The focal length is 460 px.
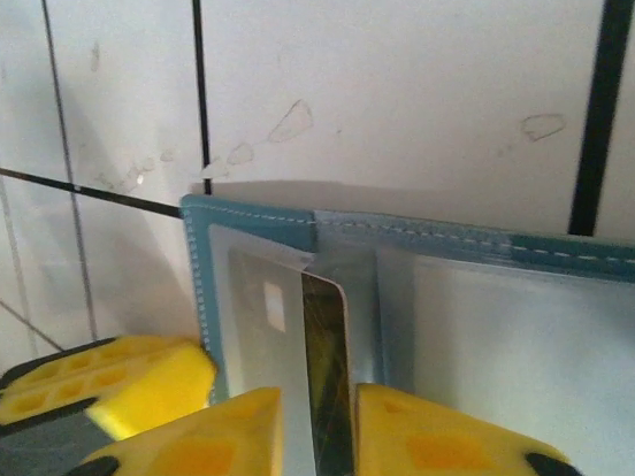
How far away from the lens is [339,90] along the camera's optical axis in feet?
0.329

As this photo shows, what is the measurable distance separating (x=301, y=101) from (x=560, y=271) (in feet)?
0.217

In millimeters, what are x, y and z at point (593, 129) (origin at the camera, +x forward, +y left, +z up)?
(72, -43, 17)

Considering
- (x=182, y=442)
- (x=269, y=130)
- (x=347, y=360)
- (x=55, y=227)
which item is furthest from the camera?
(x=55, y=227)

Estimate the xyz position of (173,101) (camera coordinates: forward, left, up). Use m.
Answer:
(0.139, 0.045, 0.042)

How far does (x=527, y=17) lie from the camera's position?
0.074 m

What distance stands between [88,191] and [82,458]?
4.36 inches

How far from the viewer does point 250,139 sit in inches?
4.78

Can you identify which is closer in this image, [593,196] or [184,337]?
[593,196]

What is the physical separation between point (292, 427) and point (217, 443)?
0.049 metres

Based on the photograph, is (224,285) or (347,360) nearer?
(347,360)

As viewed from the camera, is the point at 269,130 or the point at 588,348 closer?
the point at 588,348

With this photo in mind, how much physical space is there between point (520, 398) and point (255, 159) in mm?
83

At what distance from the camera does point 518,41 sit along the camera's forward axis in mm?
76

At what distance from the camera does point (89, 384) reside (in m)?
0.136

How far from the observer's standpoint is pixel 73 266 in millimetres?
220

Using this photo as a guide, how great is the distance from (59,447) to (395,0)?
0.138 metres

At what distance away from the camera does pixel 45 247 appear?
239mm

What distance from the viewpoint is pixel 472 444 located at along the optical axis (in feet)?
0.226

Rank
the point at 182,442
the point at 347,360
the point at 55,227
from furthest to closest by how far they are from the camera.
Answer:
the point at 55,227 → the point at 347,360 → the point at 182,442

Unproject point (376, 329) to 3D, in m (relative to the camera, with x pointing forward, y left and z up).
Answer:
(0.102, -0.013, -0.020)

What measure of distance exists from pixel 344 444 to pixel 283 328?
30 mm

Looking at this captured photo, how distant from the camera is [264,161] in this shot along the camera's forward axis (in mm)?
120
